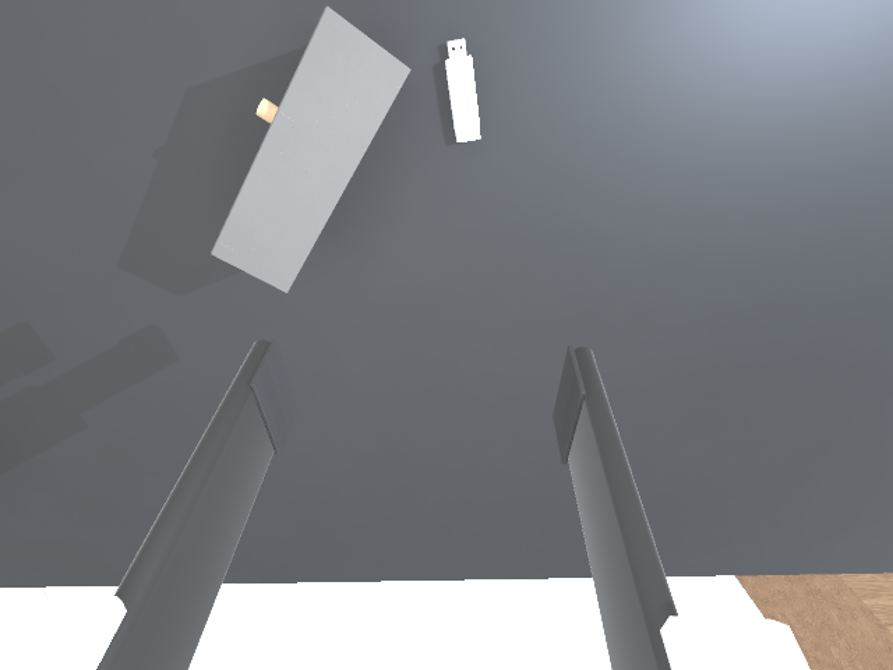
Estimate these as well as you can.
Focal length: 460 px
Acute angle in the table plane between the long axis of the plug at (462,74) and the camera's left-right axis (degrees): 81
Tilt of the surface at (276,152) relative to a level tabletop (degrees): 0
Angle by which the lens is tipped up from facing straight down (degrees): 28
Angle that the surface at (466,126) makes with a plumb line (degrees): 89
